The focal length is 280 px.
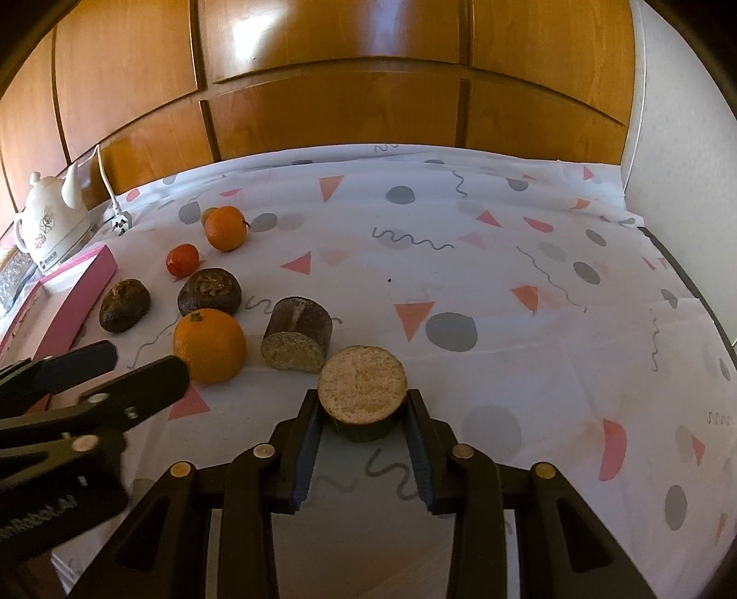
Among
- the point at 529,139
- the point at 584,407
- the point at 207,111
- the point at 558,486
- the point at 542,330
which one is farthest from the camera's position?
the point at 529,139

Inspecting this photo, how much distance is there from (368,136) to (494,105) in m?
0.21

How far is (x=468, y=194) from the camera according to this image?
260 millimetres

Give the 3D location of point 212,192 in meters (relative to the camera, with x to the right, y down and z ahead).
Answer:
(-0.198, -0.171, 0.311)

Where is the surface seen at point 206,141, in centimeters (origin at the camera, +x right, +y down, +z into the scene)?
(-24.6, -28.5, 33.3)

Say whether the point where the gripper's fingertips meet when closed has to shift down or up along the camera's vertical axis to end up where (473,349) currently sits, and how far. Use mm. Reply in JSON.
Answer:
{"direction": "up", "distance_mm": 21}

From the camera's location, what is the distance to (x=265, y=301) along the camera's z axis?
0.581 ft

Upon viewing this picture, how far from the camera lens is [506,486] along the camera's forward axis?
0.06 m

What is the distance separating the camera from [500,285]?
18.0 cm

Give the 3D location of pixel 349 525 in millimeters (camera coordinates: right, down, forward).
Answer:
(-4, 78, 88)

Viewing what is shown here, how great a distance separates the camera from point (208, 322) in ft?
0.40

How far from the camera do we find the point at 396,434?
11.5 centimetres

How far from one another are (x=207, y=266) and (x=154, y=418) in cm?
13.6

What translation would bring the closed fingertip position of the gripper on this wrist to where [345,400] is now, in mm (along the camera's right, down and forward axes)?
(-7, -7, -26)

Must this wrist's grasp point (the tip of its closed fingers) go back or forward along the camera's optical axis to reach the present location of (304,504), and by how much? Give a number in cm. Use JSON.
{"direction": "back", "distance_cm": 3.5}

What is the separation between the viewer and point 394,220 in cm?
24.0

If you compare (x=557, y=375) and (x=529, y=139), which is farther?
(x=529, y=139)

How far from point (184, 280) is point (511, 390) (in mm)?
239

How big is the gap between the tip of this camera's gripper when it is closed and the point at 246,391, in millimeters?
59

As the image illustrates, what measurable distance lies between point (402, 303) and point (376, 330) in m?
0.03

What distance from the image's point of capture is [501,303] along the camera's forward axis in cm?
16.7

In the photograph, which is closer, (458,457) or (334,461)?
(458,457)

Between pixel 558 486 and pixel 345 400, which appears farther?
pixel 345 400

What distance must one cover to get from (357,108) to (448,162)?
0.15 m

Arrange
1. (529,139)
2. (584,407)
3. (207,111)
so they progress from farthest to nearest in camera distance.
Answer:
(529,139), (207,111), (584,407)

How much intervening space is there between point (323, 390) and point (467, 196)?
253mm

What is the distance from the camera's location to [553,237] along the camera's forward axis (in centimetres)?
22.8
